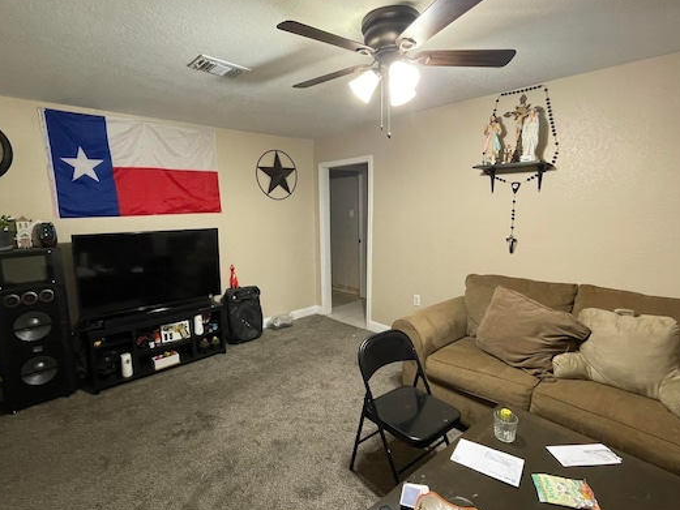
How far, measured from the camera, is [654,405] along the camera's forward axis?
1.78 metres

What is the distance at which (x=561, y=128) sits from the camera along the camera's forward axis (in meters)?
2.57

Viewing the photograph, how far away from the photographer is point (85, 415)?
92.6 inches

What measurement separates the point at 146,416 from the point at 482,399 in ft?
7.63

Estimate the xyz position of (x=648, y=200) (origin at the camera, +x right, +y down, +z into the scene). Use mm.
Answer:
(2011, -361, 2304)

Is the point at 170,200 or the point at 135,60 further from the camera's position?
the point at 170,200

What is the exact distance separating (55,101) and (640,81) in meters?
4.23

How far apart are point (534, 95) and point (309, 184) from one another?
2.71 metres

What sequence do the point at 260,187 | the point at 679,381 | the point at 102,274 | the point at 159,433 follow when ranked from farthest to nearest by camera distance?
1. the point at 260,187
2. the point at 102,274
3. the point at 159,433
4. the point at 679,381

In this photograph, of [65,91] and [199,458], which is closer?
[199,458]

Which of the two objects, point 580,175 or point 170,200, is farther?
point 170,200

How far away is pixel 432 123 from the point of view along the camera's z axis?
3268mm

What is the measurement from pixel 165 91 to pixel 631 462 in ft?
11.0

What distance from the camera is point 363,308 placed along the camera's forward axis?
503cm

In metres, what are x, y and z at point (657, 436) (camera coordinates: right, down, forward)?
(1.43, 0.82, 1.61)

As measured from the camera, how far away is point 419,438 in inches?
63.1

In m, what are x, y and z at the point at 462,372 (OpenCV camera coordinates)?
(0.78, 0.75, 2.19)

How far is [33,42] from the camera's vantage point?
1.65m

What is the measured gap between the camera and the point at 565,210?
8.62ft

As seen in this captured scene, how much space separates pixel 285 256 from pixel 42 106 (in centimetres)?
275

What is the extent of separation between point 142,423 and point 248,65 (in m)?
2.53

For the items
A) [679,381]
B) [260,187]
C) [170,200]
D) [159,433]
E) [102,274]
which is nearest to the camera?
[679,381]

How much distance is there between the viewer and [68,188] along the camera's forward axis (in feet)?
8.95
